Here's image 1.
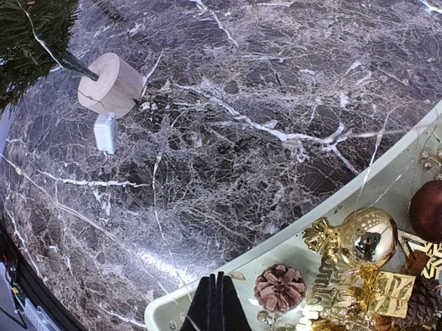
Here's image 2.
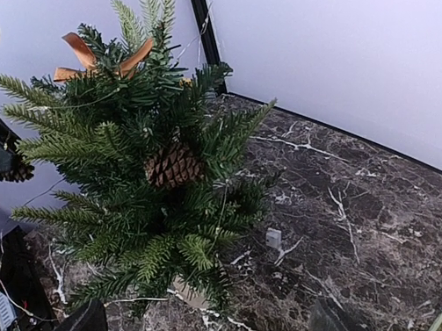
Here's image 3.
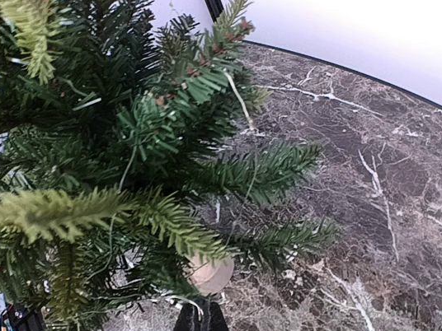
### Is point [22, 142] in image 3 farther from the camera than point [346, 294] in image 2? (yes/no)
no

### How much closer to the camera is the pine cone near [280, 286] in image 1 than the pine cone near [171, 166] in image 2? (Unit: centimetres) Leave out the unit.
6.6

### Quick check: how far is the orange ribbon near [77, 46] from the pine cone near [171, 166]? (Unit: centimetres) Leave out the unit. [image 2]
12.4

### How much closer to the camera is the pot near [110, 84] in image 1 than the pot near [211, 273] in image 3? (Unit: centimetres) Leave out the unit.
4.5

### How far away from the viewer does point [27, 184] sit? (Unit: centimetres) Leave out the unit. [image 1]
36.6

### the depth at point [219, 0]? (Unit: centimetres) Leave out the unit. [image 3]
65.8

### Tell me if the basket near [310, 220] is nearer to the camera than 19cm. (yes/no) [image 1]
yes

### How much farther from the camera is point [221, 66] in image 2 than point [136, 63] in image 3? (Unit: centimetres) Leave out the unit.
9.4

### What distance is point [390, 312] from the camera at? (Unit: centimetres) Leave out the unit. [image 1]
11.1

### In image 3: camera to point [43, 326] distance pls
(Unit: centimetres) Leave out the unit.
33.6

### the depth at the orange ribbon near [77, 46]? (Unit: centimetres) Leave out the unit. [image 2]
20.8

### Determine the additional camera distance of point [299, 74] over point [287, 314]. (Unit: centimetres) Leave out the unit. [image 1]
4.5

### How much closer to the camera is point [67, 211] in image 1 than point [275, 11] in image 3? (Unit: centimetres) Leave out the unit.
26.0

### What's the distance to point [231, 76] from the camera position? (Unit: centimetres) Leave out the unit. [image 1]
24.2

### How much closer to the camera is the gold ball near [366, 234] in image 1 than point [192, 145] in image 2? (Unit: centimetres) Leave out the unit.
10.9

